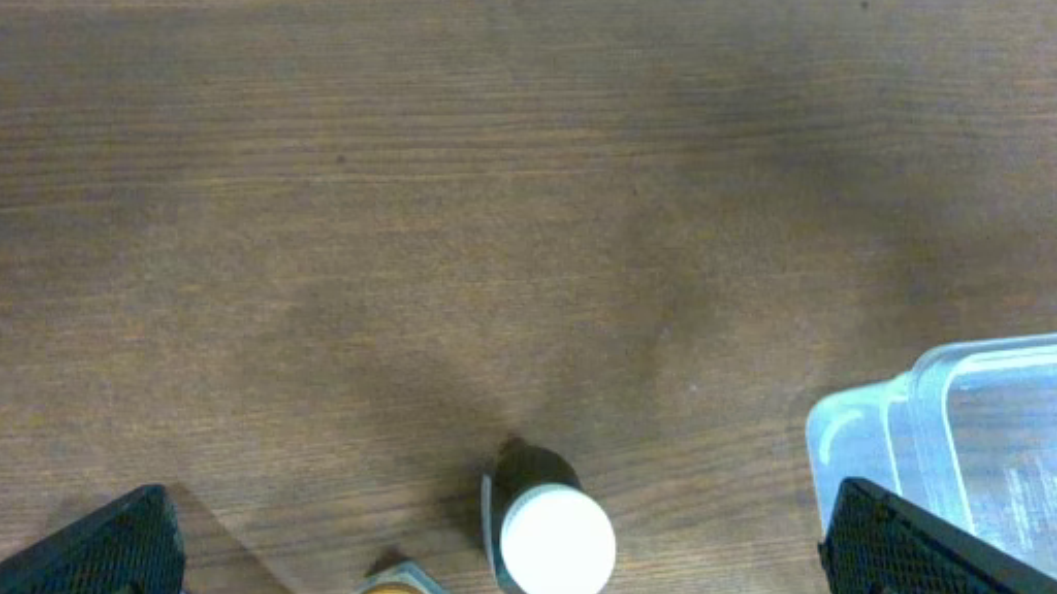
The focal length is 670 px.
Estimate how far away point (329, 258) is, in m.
0.309
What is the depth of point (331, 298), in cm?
30.5
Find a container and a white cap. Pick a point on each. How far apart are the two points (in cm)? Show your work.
Container: at (1014, 434), depth ≈ 31.0 cm
White cap: at (556, 539), depth ≈ 18.0 cm
Difference across the image ≈ 22.4 cm
Depth difference = 31.0 - 18.0 = 13.0 cm
Total distance = sqrt(difference across the image^2 + depth difference^2) = sqrt(22.4^2 + 13.0^2) = 25.9 cm
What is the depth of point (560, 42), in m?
0.350
